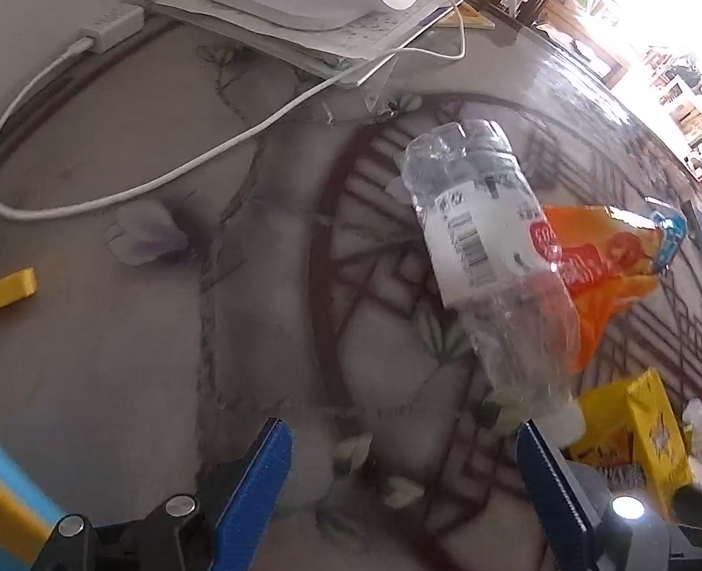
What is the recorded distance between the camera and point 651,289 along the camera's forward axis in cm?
21.7

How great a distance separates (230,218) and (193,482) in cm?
12.3

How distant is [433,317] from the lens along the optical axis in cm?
20.4

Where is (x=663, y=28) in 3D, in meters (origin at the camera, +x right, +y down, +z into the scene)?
(3.539, -3.283, 3.040)

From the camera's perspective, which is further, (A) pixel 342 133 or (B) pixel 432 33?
(B) pixel 432 33

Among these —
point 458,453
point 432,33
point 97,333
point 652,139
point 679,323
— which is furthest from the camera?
point 652,139

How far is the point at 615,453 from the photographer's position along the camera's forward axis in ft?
0.514

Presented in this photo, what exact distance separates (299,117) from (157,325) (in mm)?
152

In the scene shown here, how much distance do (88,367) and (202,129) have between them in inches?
5.64

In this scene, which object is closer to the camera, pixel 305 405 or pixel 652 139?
pixel 305 405

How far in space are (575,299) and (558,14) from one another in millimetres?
1888

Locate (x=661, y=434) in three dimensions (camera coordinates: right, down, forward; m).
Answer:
(0.152, 0.071, 0.147)

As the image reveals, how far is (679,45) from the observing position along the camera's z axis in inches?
115.15

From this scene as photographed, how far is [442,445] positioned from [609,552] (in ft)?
0.395

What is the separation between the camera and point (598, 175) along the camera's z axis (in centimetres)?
33.3

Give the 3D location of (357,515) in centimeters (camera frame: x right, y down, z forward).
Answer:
(0.0, 9.5, 15.1)

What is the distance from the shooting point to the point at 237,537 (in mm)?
75

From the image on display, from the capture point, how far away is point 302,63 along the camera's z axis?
0.258 meters

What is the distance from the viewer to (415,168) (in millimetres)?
192

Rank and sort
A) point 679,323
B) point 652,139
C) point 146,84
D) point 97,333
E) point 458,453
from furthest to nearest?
point 652,139, point 679,323, point 146,84, point 458,453, point 97,333

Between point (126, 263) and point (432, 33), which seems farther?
point (432, 33)

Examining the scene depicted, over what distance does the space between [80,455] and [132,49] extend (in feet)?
0.865

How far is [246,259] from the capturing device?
18.8 centimetres
